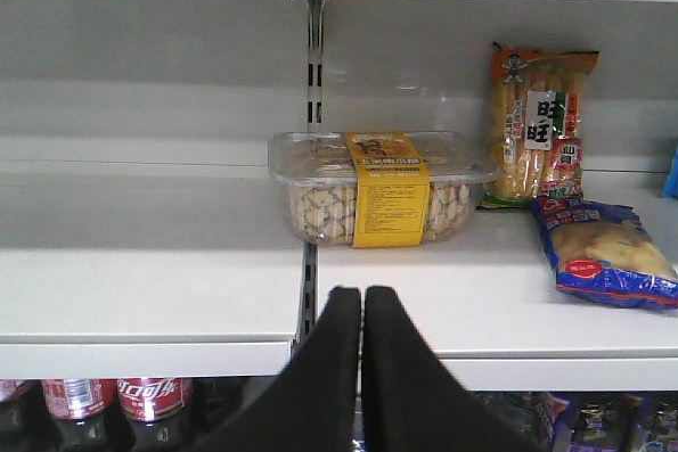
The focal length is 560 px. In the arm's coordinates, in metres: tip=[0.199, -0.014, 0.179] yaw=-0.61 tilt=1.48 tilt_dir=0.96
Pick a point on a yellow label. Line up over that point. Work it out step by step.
Yellow label: at (393, 179)
Where the gripper would land: below the picture
Gap right in the picture ≈ 0.040 m
Gap up in the picture ≈ 0.398 m
Picture right, in the arm's axes = (cos(yaw), sin(yaw)) = (cos(-0.61), sin(-0.61)) = (0.820, -0.573)
Picture up, in the arm's axes = (-sin(yaw), cos(yaw)) = (0.573, 0.820)
Move = gap right × picture right + gap up × picture up = 0.040 × (0.820, -0.573) + 0.398 × (0.573, 0.820) = (0.261, 0.303) m
Target = tip + move = (0.199, -0.014) + (0.261, 0.303) = (0.460, 0.289) m
Length of the move = √(0.261² + 0.303²) = 0.400 m
Lined up already (within 0.02 m)? 0.400 ≥ 0.02, so no
